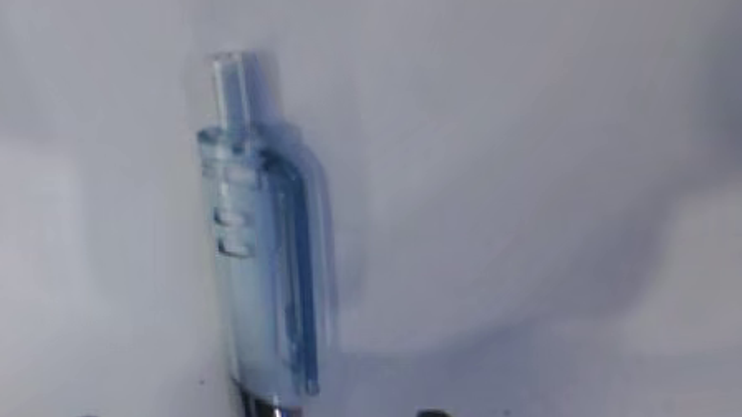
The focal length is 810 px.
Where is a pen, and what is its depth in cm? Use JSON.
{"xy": [252, 187], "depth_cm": 12.4}
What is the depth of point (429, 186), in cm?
13.1
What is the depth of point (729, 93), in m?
0.122
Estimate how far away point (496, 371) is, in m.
0.141
